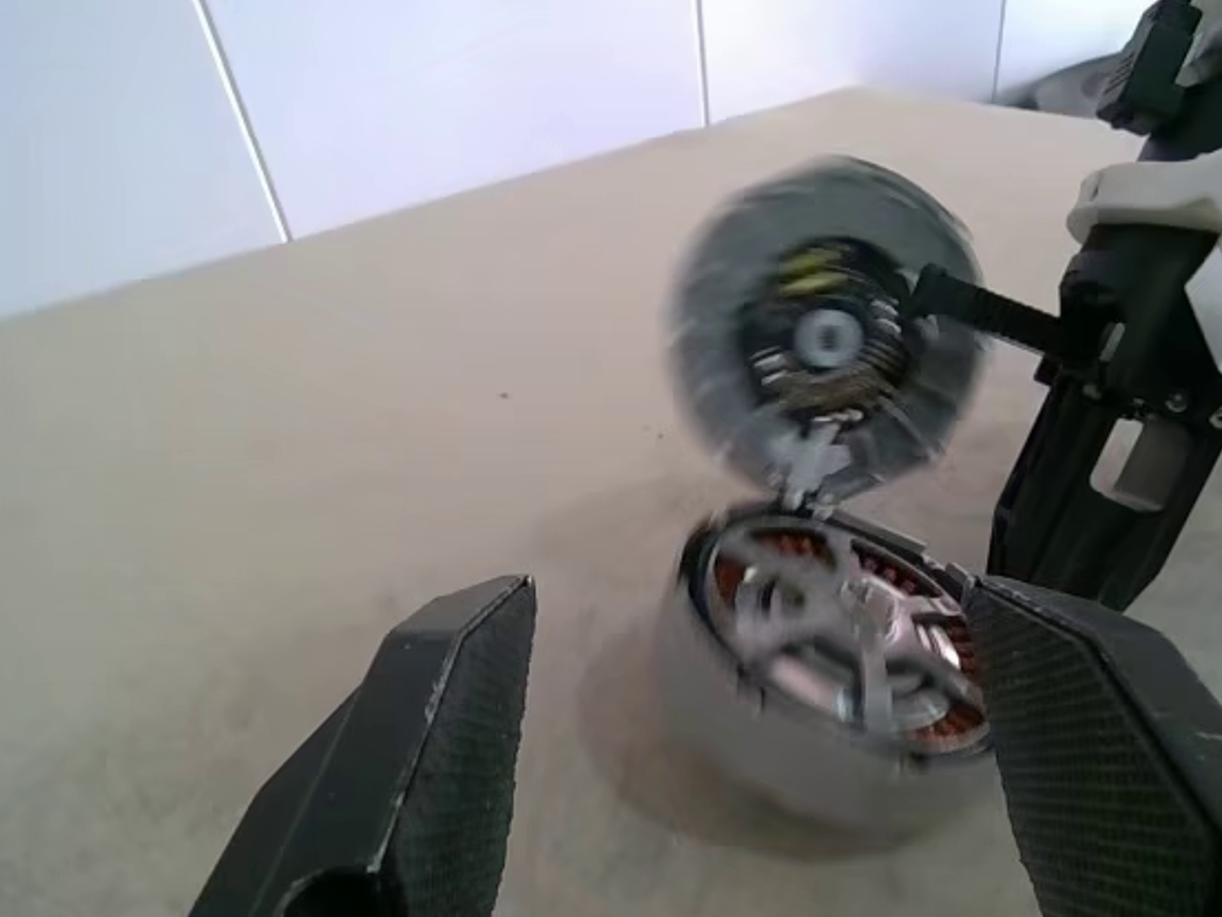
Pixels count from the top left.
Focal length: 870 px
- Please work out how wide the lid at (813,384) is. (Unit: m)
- It measures about 0.075 m.
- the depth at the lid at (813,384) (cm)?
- Roughly 20.7 cm from the viewpoint.
